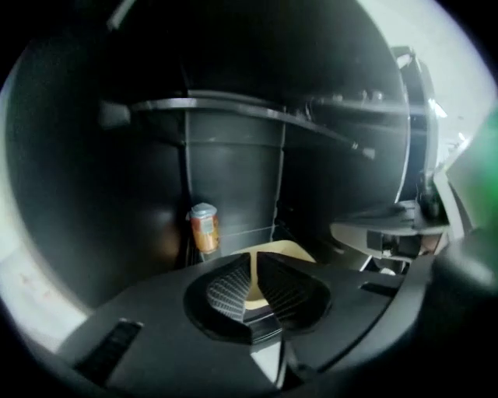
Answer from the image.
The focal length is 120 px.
**Set the gripper width for the orange can: how wide is it in meters? No need to be exact.**
0.06 m, roughly.

